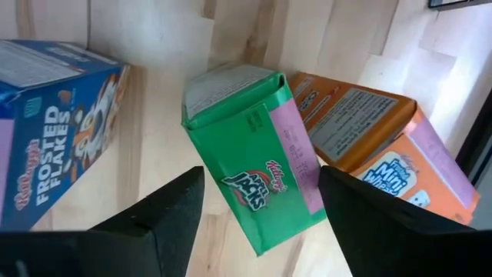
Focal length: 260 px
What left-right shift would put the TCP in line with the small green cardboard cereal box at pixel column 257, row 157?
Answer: Left: 0.5 centimetres
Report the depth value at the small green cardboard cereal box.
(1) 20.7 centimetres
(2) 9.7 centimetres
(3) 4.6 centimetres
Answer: (2)
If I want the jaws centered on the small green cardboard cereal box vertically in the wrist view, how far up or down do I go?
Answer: Up: 1.5 centimetres
